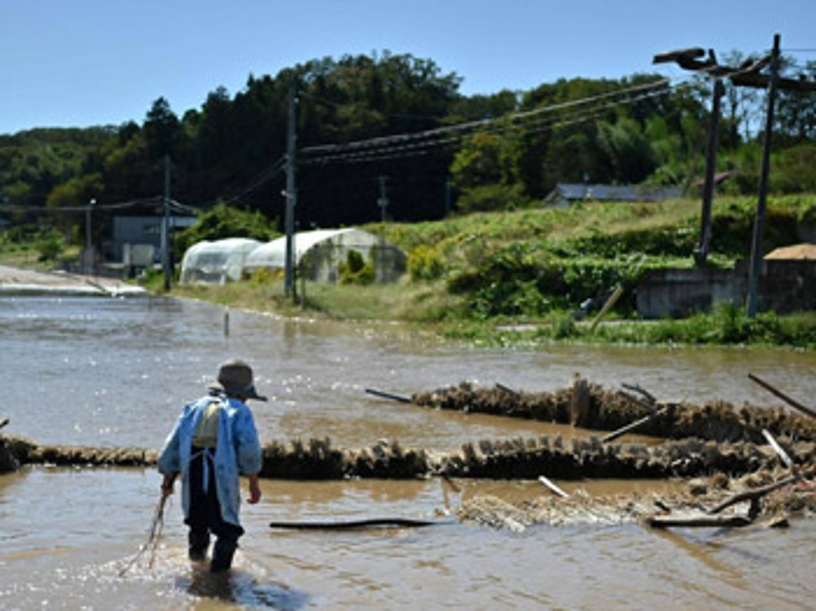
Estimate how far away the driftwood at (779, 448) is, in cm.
1039.8
